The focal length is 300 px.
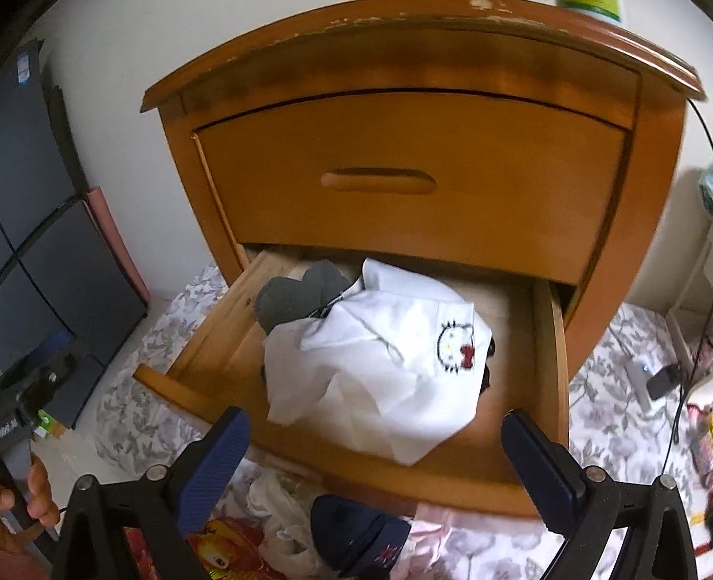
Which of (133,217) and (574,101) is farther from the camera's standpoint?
(133,217)

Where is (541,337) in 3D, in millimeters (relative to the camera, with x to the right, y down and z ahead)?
(196, 46, 272)

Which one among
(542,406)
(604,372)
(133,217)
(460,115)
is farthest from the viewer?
(133,217)

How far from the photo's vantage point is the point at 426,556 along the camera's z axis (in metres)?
0.246

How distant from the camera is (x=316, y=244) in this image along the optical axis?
30.7 centimetres

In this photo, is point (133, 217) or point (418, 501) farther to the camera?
point (133, 217)

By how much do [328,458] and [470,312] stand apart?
0.585ft

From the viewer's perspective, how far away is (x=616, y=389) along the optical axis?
0.368 meters

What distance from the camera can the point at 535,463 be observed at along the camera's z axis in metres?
0.070

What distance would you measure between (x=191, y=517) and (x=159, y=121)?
43.24 inches

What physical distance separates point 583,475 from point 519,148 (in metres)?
0.199

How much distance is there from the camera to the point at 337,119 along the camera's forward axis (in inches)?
8.19

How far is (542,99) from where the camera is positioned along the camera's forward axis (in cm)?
13.9

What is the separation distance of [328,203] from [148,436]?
55.9cm

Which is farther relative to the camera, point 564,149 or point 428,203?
point 428,203

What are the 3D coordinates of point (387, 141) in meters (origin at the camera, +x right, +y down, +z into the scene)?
(0.022, -0.114, 0.209)

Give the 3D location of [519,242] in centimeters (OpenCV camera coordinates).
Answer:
(13.3, -4.2, 22.1)

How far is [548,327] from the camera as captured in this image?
0.827ft

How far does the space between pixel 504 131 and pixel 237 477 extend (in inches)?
21.18

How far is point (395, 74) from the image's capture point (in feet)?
0.550

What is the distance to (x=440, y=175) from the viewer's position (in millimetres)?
212

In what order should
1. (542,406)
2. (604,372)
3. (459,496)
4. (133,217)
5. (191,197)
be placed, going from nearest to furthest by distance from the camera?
1. (459,496)
2. (542,406)
3. (191,197)
4. (604,372)
5. (133,217)

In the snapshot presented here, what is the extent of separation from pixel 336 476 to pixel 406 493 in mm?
40
